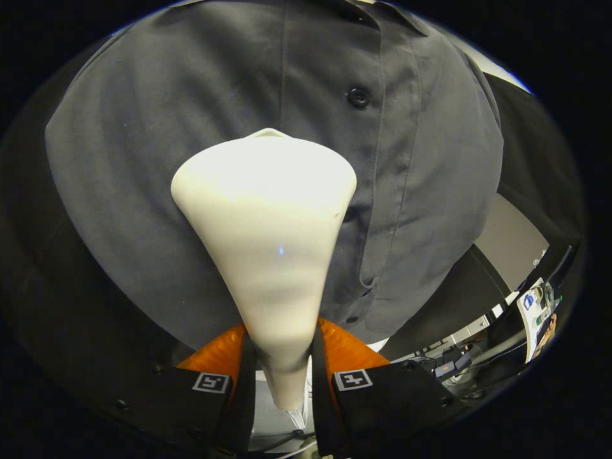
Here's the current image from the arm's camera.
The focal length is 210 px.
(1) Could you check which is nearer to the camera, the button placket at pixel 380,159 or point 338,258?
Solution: the button placket at pixel 380,159
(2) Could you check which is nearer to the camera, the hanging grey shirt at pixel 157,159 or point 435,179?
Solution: the hanging grey shirt at pixel 157,159
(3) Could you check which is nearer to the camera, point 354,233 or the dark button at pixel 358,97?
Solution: the dark button at pixel 358,97
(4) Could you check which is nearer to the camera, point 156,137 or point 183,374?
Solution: point 183,374
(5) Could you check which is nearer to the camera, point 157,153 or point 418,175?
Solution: point 157,153
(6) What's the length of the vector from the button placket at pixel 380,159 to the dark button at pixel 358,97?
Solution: 5.1 cm
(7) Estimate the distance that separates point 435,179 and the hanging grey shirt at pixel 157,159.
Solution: 21.0 cm
